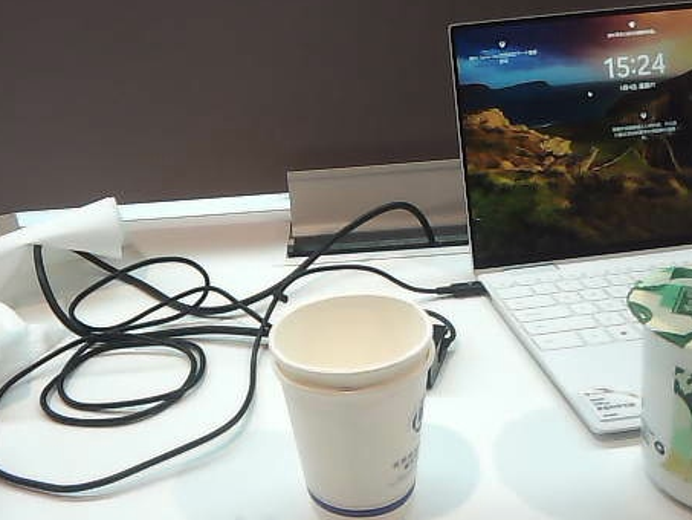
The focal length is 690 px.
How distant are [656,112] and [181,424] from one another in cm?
44.8

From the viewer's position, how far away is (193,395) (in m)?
0.45

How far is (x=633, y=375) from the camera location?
0.42 meters

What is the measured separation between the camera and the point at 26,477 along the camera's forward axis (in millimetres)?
377

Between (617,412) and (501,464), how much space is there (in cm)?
7.6

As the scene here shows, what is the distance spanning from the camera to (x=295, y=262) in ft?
2.10

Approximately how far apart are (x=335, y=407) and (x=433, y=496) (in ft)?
0.31

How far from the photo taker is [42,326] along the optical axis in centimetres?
54.6

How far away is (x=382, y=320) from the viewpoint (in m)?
0.34

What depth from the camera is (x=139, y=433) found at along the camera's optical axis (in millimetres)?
413

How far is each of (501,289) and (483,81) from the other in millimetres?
169

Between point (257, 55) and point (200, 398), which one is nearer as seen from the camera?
point (200, 398)

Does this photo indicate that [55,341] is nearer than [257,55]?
Yes

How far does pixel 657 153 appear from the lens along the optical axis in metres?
0.58

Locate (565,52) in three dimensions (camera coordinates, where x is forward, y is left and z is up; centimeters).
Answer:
(57.4, -17.7, 16.7)

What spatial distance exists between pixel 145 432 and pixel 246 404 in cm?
6.2

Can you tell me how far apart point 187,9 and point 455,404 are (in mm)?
472

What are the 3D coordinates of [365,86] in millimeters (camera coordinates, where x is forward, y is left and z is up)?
(711, -20, 176)

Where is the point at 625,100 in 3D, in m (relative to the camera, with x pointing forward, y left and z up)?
(0.580, -0.227, 0.130)

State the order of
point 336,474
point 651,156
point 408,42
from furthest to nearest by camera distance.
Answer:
point 408,42 > point 651,156 > point 336,474

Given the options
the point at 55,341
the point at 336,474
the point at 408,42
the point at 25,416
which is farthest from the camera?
the point at 408,42

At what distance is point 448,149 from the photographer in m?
0.74

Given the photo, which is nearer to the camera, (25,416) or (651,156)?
(25,416)
